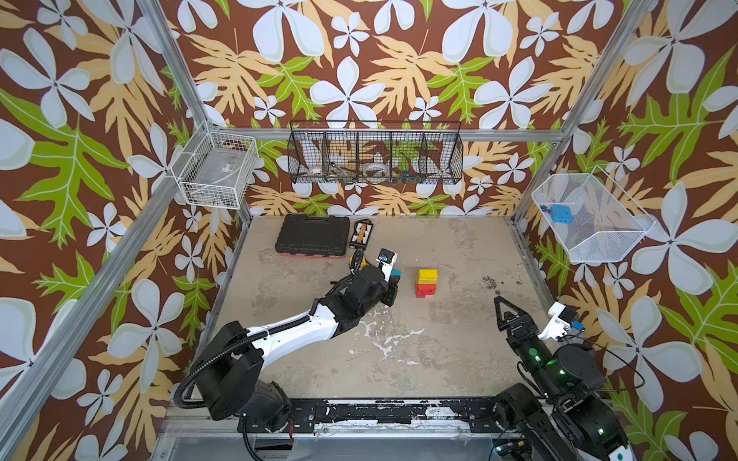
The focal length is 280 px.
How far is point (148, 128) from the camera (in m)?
0.70
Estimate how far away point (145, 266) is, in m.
0.69
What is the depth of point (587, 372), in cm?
46.2
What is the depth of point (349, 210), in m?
1.24
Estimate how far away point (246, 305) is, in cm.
96.7
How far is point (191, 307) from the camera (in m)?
0.88
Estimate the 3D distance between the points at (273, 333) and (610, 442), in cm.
59.6
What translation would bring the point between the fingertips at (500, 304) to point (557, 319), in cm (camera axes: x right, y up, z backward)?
7.7, -1.3, 8.5
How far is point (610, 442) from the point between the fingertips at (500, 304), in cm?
28.8
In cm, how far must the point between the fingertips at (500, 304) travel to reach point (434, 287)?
29.9
